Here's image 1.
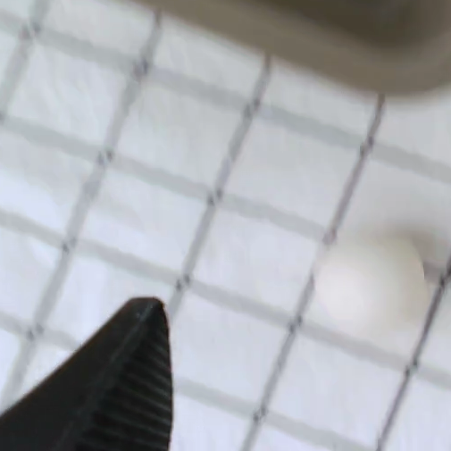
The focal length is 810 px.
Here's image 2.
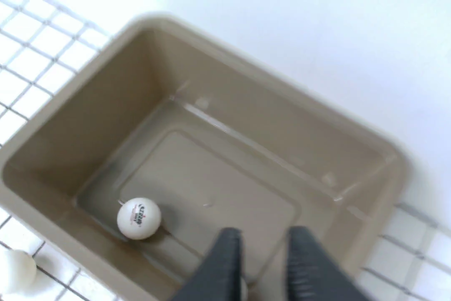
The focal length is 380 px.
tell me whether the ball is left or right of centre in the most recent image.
left

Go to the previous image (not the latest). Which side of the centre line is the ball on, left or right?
right

